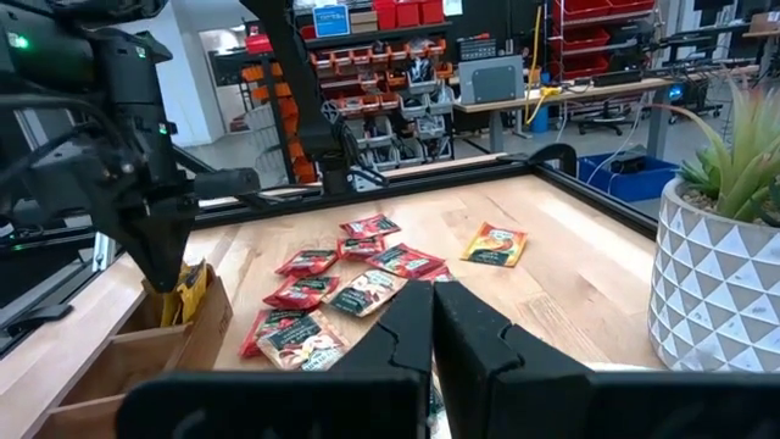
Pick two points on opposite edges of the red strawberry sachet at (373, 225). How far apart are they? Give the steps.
Physical span ≈ 7.2 cm
Edges: (347, 233), (392, 221)
Apparent span = √((392 − 347)² + (233 − 221)²) = 47 px
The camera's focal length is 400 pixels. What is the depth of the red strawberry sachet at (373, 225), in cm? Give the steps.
Distance from the camera = focal length × physical span ÷ apparent span = 400 × 7.2 ÷ 47 = 61.3 cm
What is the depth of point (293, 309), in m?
0.414
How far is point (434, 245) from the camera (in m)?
0.519
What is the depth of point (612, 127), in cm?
368.3
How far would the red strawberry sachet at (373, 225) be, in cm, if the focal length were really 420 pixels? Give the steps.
Distance from the camera = focal length × physical span ÷ apparent span = 420 × 7.2 ÷ 47 = 64.3 cm
